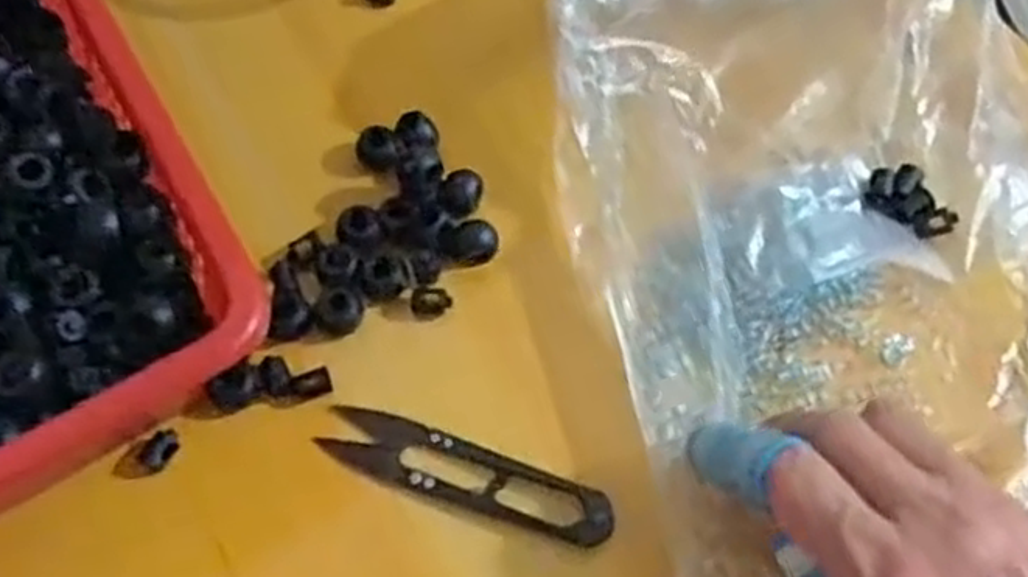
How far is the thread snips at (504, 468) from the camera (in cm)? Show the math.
Endpoints: (318, 438), (604, 543)
Physical size ≈ 10.2 cm
Size in pixels = √((604 - 318)² + (543 - 438)²) = 305 px
Focal length ≈ 1080 px
Depth = focal length × physical size / size in pixels = 1080 × 10.2 / 305 = 36.1 cm
